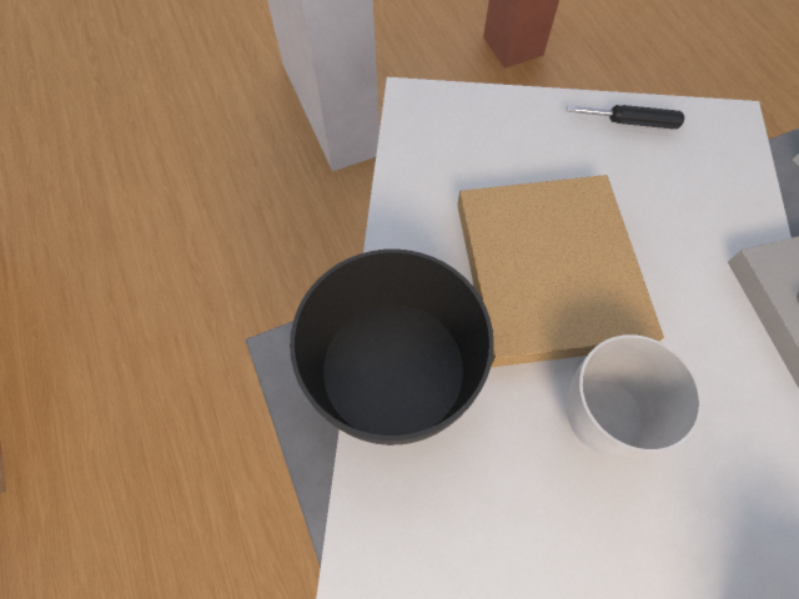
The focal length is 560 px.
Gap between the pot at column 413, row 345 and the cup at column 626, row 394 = 3 inches
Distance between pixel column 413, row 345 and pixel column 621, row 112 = 14 inches
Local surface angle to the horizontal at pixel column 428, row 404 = 0 degrees
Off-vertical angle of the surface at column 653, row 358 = 4 degrees
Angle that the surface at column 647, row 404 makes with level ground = 74 degrees
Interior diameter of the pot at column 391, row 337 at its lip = 6 inches
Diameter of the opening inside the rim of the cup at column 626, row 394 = 3 inches
